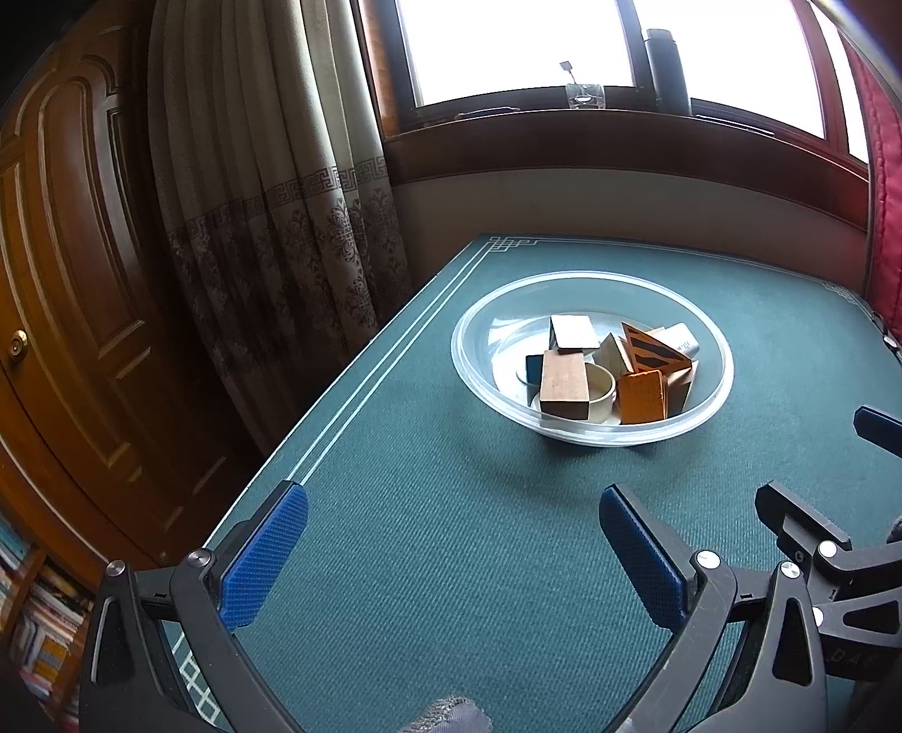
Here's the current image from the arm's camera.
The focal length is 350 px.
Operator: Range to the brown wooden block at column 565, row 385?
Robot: Looks like 0.189 m.
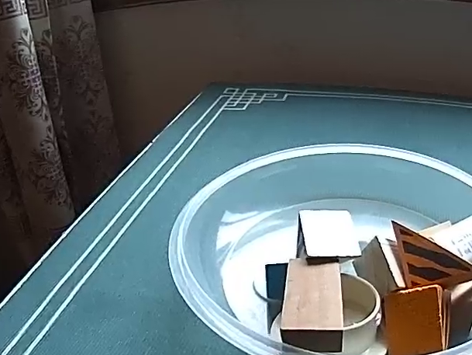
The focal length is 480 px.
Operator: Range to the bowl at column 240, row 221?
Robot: Looks like 0.334 m.
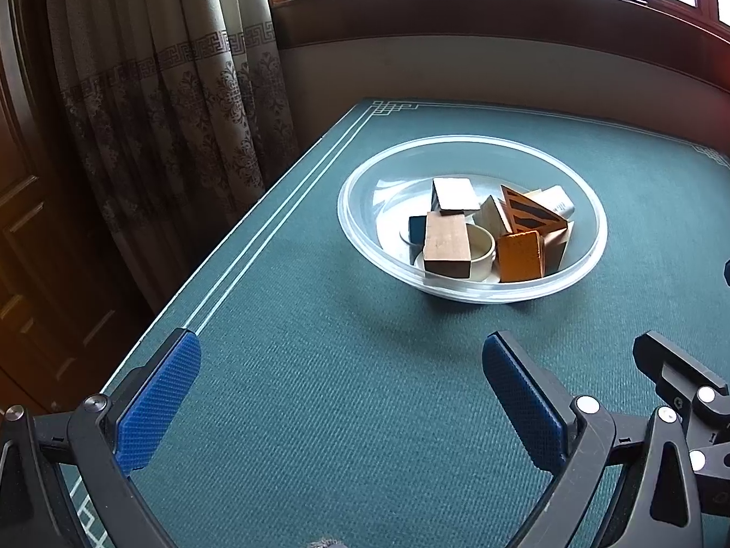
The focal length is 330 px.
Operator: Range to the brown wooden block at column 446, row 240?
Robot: Looks like 0.195 m.
